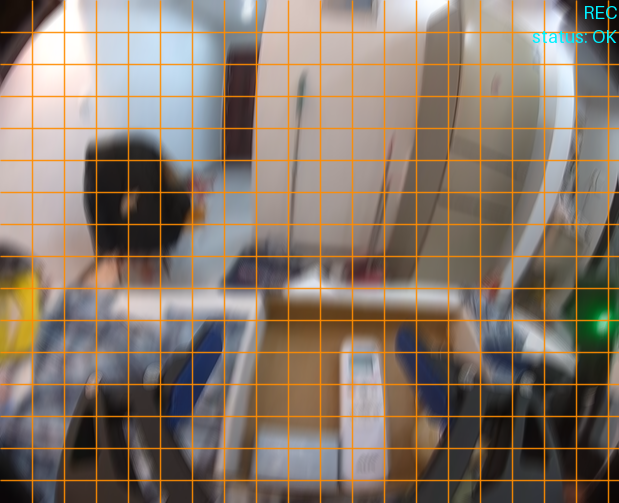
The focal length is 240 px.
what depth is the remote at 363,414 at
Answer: 6.7 in.
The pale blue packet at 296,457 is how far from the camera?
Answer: 5.2 in.
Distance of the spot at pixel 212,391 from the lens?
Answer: 7.3 in.
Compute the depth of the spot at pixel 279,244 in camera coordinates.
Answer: 63.7 in.
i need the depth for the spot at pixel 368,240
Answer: 62.8 in.
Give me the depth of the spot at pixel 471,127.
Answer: 28.3 in.
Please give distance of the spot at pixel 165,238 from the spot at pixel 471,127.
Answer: 62.2 in.
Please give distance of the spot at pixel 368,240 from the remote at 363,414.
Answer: 58.8 in.
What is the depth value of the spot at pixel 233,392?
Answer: 6.0 in.
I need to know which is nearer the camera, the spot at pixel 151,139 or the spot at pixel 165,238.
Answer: The spot at pixel 165,238.
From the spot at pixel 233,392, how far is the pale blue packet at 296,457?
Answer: 2.8 in.
